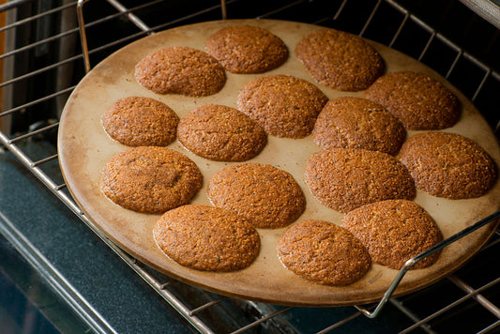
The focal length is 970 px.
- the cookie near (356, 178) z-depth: 0.737 m
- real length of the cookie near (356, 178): 0.083 m
